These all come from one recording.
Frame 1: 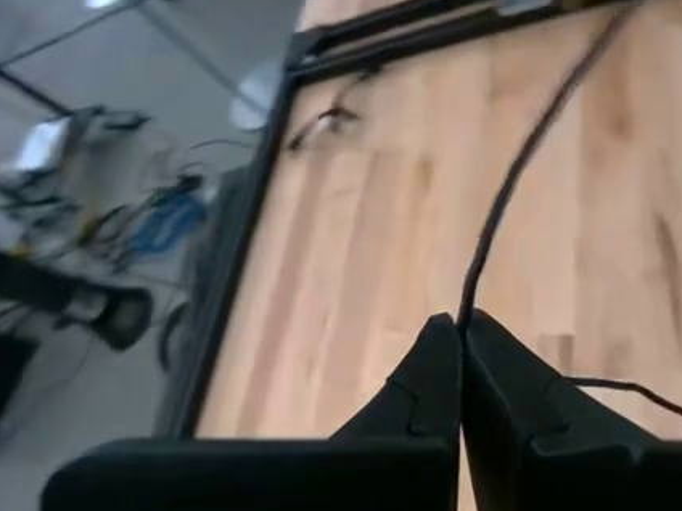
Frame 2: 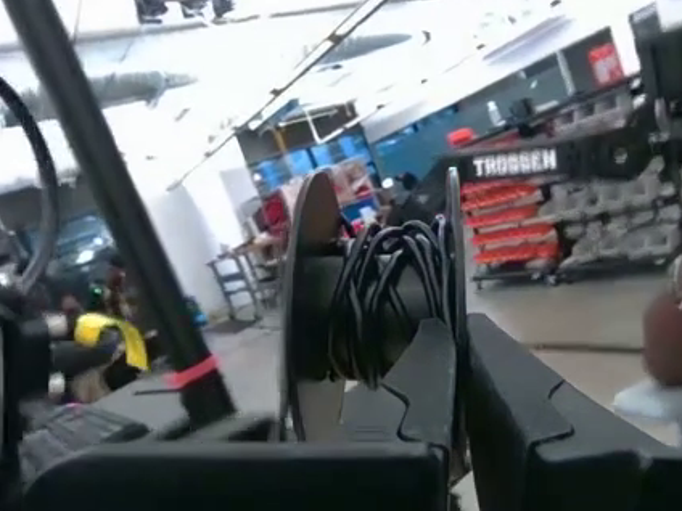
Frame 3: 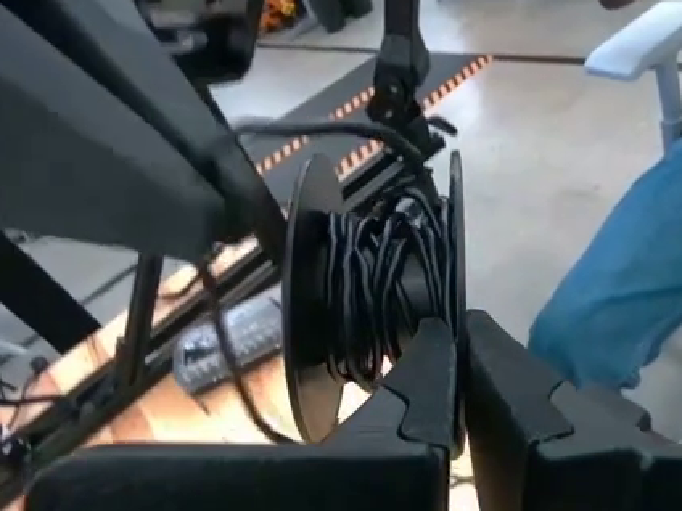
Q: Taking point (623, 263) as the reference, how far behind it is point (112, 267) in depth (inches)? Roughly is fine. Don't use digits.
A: eighty inches
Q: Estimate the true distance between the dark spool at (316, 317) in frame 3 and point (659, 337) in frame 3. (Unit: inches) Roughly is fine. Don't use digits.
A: twenty-six inches
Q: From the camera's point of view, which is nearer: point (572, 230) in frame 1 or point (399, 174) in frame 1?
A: point (572, 230) in frame 1
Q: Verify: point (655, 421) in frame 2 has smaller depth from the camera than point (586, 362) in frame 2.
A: yes
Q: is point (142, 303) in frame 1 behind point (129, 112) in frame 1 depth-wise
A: no
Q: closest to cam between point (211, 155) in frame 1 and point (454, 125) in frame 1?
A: point (454, 125) in frame 1
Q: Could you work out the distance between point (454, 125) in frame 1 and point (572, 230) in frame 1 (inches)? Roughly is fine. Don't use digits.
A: seven inches
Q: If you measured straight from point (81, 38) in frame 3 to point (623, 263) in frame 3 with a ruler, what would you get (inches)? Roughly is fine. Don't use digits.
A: twenty-six inches
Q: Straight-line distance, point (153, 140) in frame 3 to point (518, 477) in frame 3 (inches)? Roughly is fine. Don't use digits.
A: three inches
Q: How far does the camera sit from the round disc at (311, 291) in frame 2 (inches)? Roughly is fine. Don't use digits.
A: five inches
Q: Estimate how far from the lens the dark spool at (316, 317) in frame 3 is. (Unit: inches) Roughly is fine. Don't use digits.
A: five inches
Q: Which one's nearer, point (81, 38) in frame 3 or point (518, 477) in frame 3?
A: point (518, 477) in frame 3
